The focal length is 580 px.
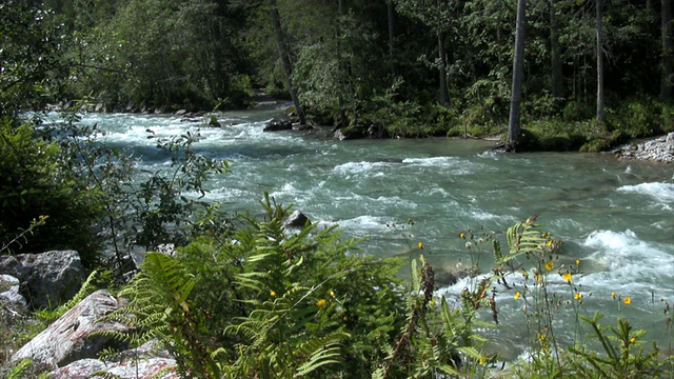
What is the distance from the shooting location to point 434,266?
9.48m

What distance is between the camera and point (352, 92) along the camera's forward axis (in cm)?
2592

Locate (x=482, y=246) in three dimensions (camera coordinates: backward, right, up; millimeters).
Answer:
(-10383, 2589, -1019)

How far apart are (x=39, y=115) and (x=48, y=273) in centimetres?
324

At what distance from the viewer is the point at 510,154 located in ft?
62.6

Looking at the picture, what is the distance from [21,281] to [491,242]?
25.3 ft

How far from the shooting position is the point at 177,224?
7238 millimetres

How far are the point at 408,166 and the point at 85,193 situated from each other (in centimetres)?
1224

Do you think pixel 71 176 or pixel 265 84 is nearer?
pixel 71 176

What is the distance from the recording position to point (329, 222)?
12344 mm

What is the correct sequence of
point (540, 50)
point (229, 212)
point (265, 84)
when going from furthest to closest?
point (265, 84) > point (540, 50) > point (229, 212)

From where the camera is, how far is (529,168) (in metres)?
16.8

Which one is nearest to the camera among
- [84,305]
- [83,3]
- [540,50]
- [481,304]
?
[481,304]

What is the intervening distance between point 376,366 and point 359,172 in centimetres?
1498

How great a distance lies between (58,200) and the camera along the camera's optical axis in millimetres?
6551

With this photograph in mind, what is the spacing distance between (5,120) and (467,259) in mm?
7162

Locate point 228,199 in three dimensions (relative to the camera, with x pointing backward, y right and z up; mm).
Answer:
(-14516, -2705, -248)

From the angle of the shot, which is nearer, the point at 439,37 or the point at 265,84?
the point at 439,37

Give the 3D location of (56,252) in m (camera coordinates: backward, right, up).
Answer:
(-5.50, -2.64, -0.59)

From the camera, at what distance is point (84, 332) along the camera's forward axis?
3277 millimetres

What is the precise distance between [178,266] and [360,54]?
24705 millimetres

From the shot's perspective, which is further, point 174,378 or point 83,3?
point 83,3

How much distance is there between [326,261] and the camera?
2914 mm
